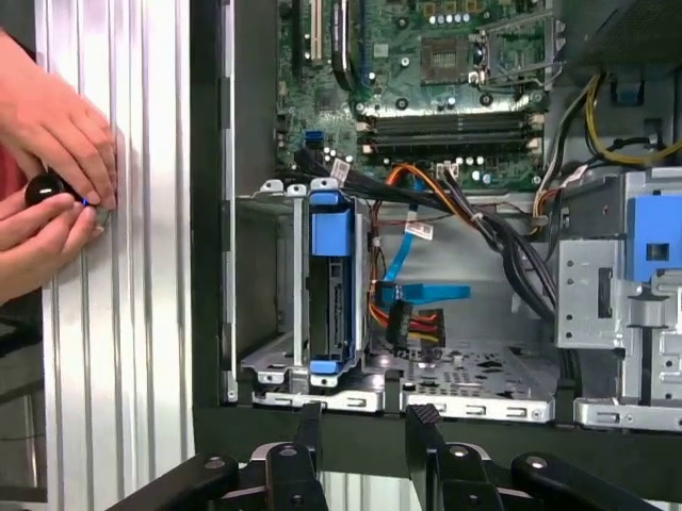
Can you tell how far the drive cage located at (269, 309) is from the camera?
0.399m
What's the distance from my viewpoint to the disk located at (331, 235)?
0.265m
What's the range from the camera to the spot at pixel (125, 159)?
0.465m
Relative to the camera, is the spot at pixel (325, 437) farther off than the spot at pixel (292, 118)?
no
